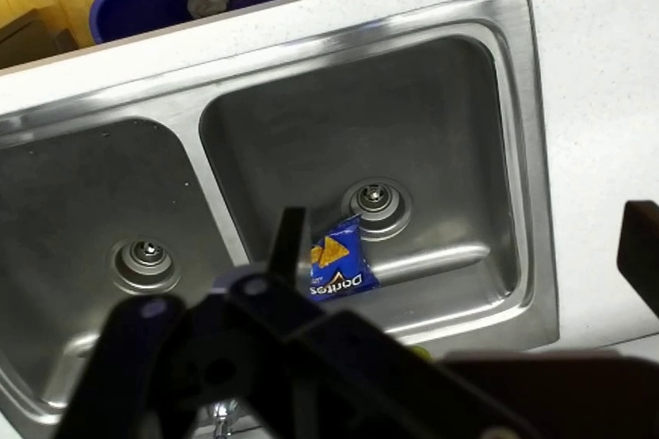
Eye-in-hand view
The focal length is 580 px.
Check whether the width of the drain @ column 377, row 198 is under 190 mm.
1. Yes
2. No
1.
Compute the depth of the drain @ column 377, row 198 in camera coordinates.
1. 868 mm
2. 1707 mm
1.
